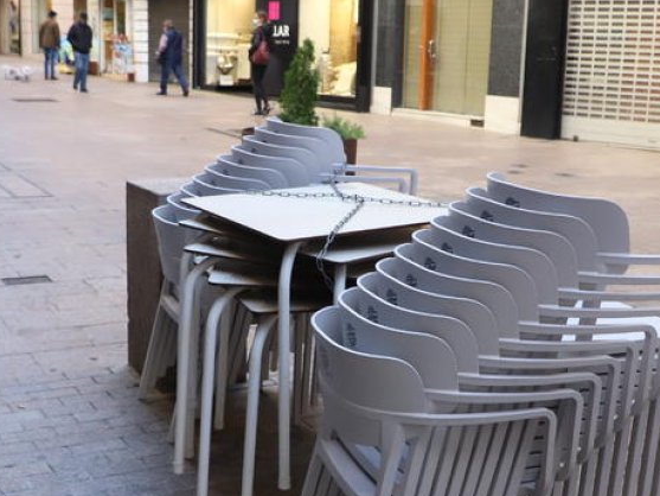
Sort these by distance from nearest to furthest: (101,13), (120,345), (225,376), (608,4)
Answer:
(225,376) → (120,345) → (608,4) → (101,13)

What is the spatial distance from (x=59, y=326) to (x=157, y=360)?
1328mm

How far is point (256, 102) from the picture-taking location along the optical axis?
1868 cm

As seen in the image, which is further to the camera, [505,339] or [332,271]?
[332,271]

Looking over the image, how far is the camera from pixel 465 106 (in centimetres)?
1788

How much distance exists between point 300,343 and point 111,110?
1486cm

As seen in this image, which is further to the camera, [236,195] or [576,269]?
[236,195]

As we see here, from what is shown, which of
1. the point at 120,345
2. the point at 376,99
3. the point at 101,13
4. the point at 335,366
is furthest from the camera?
the point at 101,13

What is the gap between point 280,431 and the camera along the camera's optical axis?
127 inches

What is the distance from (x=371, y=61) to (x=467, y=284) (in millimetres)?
17193

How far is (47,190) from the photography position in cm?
941

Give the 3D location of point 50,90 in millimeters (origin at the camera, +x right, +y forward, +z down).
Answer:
(-6387, 22698, -3589)

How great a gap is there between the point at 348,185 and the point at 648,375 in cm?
168

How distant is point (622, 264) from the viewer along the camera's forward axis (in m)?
2.95

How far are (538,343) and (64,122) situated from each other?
46.3 ft

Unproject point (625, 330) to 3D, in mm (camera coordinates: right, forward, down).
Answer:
(792, 2694, 220)

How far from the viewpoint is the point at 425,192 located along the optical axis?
10002 millimetres

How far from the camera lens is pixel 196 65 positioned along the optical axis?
2514cm

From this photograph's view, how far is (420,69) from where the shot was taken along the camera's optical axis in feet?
61.0

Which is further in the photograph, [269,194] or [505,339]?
[269,194]

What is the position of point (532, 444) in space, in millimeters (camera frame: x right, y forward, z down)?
(516, 2575, 498)

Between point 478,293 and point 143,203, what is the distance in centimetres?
219

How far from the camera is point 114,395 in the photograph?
4.35 meters
